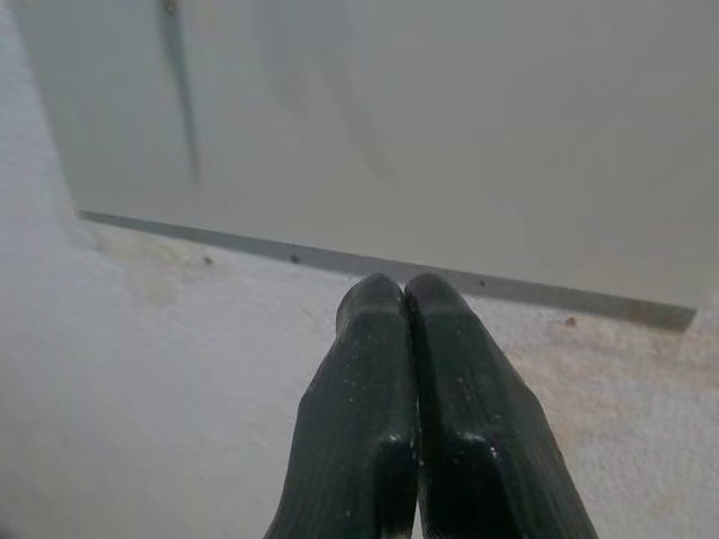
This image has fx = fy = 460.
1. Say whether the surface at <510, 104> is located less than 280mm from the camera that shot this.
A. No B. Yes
B
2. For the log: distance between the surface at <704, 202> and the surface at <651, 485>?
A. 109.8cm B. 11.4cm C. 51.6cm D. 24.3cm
B
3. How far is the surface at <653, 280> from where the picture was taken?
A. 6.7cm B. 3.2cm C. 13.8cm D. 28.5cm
C
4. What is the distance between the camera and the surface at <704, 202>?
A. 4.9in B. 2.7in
A
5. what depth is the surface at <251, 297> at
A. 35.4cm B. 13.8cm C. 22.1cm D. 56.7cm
C
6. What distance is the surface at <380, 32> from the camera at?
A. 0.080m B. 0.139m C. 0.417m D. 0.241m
B
